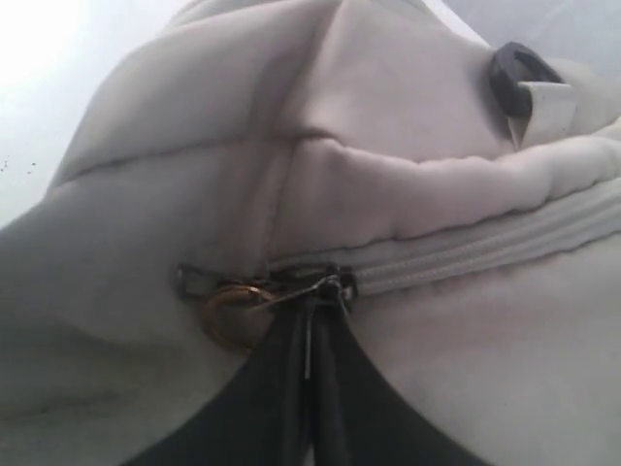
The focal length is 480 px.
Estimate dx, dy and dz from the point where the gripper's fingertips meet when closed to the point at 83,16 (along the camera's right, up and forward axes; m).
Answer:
(-0.190, 0.197, 0.289)

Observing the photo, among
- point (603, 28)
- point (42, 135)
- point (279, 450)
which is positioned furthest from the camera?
point (603, 28)

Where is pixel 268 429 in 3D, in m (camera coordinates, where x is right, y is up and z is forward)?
(-0.006, -0.030, 0.066)

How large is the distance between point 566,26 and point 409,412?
0.547 m

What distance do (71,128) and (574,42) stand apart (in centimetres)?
48.8

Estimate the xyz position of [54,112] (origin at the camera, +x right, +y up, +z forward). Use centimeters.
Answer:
(-18.3, 7.2, 34.7)

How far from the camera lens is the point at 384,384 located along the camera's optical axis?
0.082 metres

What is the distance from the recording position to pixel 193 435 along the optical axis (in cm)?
6.4

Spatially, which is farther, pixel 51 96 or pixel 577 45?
pixel 577 45

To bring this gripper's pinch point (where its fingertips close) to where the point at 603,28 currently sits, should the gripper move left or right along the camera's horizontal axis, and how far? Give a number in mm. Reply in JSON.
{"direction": "right", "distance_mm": 290}

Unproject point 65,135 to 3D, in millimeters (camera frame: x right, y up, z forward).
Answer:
(-171, 54, 338)

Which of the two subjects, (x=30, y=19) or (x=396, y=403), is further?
(x=30, y=19)

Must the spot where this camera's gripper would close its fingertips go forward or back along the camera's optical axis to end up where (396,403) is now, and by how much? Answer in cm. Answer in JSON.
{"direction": "back", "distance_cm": 4.4}

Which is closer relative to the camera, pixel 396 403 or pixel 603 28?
pixel 396 403

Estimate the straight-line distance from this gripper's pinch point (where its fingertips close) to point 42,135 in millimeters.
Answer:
295

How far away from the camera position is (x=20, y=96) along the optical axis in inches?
13.74

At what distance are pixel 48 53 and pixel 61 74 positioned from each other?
2.5 centimetres

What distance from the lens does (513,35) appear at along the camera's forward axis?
21.78 inches

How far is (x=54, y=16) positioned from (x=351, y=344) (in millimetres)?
423

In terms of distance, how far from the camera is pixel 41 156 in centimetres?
32.4

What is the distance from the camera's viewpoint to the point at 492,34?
1.886 feet

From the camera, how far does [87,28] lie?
403mm

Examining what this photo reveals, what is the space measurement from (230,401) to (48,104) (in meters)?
0.345

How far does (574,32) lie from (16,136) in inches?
20.53

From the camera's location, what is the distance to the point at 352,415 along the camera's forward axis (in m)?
0.071

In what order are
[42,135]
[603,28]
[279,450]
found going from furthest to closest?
[603,28]
[42,135]
[279,450]

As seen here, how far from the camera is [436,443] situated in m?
0.065
